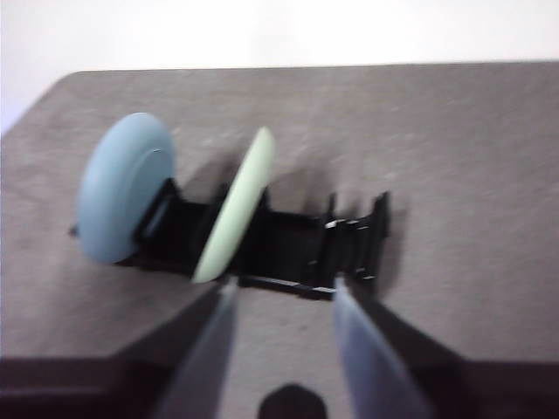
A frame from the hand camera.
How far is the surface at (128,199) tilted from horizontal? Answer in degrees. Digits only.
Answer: 70
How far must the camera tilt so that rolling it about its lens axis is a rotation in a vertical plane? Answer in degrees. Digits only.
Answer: 50
